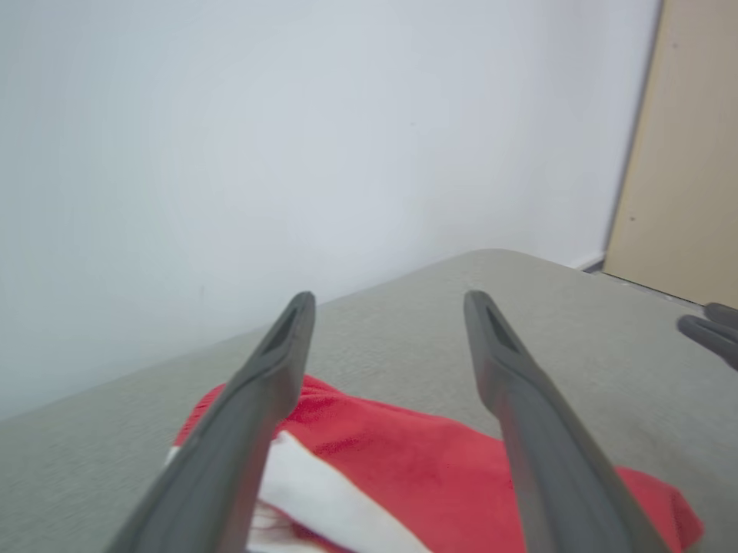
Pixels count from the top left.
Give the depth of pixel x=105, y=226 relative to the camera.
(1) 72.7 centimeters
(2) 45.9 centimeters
2
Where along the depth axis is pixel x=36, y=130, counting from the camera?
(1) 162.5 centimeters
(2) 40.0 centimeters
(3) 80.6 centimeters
2
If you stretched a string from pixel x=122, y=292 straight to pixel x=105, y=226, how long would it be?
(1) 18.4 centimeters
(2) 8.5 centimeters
2
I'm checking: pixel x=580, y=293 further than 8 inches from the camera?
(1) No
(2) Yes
2
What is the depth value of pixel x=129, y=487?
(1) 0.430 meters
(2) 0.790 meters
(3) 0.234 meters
3
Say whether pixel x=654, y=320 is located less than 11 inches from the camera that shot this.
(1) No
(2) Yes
1
